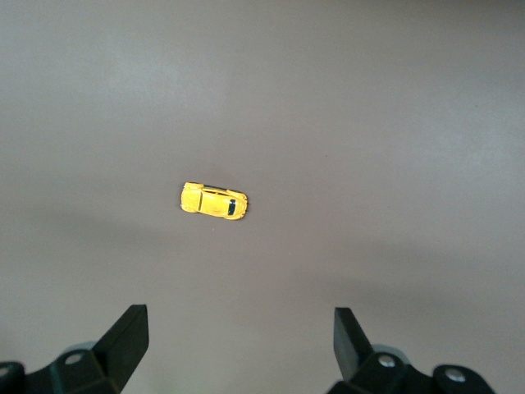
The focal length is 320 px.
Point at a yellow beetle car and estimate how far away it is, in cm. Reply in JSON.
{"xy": [199, 197], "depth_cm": 49.4}
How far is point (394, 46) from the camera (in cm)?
47.2
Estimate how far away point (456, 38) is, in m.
0.465
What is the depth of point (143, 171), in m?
0.528
